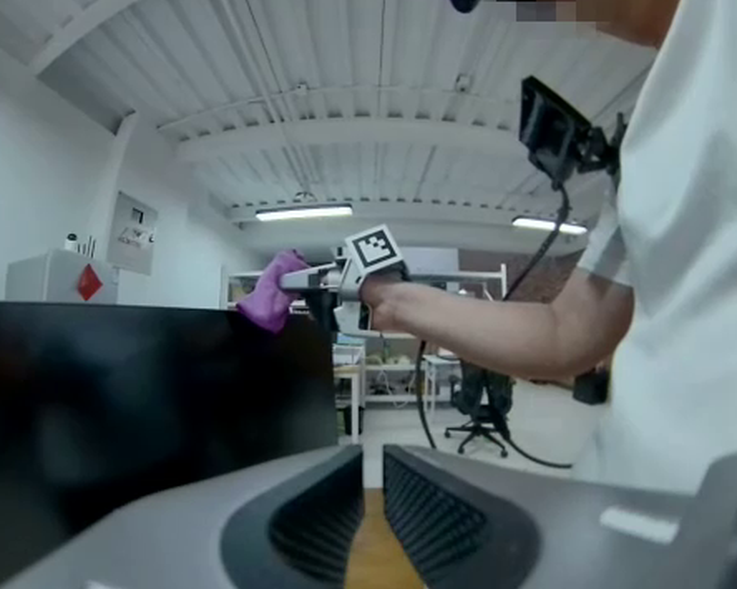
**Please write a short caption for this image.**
Wiping a screen with a gripper-held cloth

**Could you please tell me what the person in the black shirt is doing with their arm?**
The person's shirt is actually white, and their arm is extended with a handheld gripper that is holding a purple cloth.

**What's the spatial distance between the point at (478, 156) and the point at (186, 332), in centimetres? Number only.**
286

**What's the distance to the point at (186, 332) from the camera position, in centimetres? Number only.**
26

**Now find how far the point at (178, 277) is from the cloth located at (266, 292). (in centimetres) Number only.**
231

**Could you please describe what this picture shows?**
A person in a white shirt uses a handheld gripper with a square black-and-white marker to hold a purple cloth near a large dark screen, in a white-walled room with shelves and an office chair in the background.

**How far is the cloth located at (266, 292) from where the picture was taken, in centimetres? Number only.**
37

